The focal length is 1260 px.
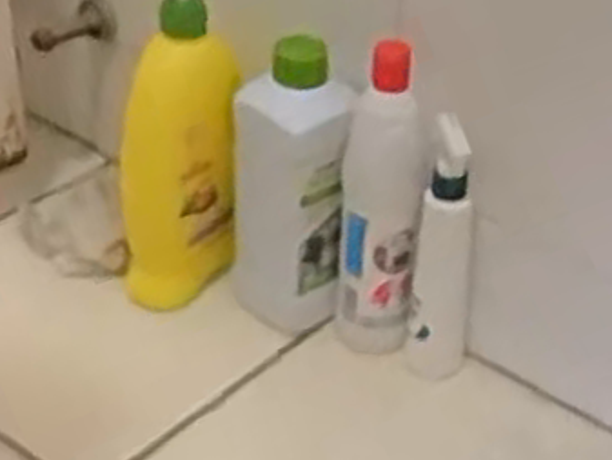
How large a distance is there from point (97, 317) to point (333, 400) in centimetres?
23.8

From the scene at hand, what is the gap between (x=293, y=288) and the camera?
3.317 feet

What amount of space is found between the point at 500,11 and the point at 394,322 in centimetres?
26.2

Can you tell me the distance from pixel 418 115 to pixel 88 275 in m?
0.346

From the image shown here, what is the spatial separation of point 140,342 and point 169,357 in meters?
0.030

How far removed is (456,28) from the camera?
102.1 cm

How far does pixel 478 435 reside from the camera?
948 millimetres

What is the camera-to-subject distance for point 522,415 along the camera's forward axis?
95.5 centimetres

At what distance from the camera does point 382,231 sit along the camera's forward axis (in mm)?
955

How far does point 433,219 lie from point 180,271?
220mm

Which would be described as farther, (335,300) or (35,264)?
(35,264)

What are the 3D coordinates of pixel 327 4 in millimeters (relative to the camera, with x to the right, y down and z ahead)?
(17, -165, 934)

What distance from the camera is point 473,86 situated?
100.6cm

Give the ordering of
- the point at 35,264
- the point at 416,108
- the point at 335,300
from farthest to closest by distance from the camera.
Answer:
1. the point at 35,264
2. the point at 335,300
3. the point at 416,108

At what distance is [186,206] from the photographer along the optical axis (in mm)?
1041

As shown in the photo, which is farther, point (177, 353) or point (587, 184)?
point (177, 353)

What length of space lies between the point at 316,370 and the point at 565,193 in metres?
0.245

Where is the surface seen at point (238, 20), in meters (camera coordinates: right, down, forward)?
(-0.050, -0.157, 0.968)

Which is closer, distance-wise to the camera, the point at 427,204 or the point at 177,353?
the point at 427,204

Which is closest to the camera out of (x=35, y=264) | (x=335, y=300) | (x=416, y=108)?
(x=416, y=108)

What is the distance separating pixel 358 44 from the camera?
92.8 centimetres

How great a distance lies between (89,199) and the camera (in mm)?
1110

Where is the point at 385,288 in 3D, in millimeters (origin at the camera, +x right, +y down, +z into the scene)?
(62, 45, 980)
